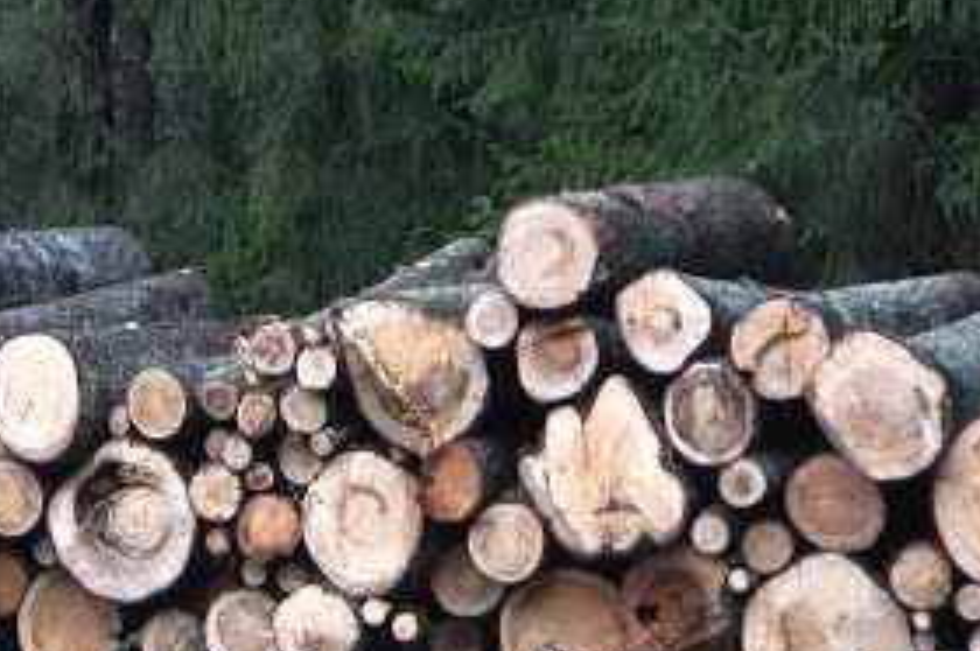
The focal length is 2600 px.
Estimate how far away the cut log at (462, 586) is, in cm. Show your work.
Opposite edges: (438, 557), (492, 612)
Real size ≈ 29.8 cm
Size in pixels = √((492 - 438)² + (612 - 557)²) = 77 px
Distance from the camera = focal length × real size / size in pixels = 2600 × 29.8 / 77 = 1006.2 cm
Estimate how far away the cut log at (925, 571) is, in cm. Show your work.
Opposite edges: (920, 540), (920, 611)
Real size ≈ 25.4 cm
Size in pixels = 611 - 540 = 71 px
Distance from the camera = focal length × real size / size in pixels = 2600 × 25.4 / 71 = 930.1 cm
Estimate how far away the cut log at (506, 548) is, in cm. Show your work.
Opposite edges: (506, 500), (506, 586)
Real size ≈ 32.5 cm
Size in pixels = 586 - 500 = 86 px
Distance from the camera = focal length × real size / size in pixels = 2600 × 32.5 / 86 = 982.6 cm
